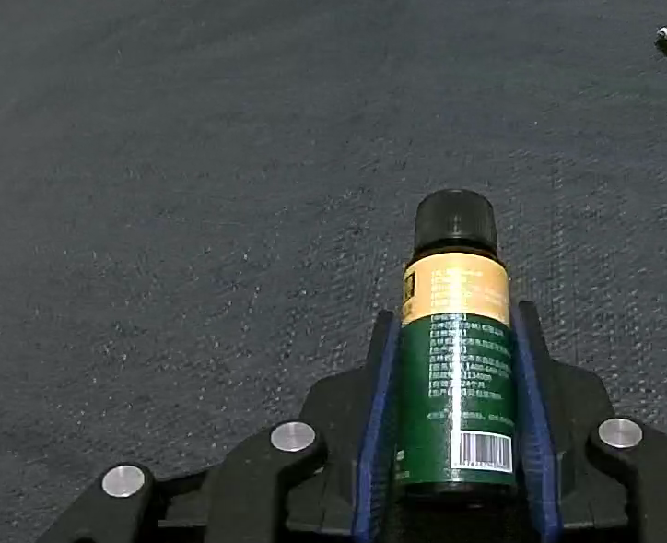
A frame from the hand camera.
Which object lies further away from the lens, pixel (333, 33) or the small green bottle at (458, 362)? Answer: Pixel (333, 33) sits farther back.
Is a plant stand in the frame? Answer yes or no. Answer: No.
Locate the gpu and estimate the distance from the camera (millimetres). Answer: The camera can't see the gpu from here.
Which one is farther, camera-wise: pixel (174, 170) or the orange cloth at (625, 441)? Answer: This image doesn't seem to have an orange cloth in it.
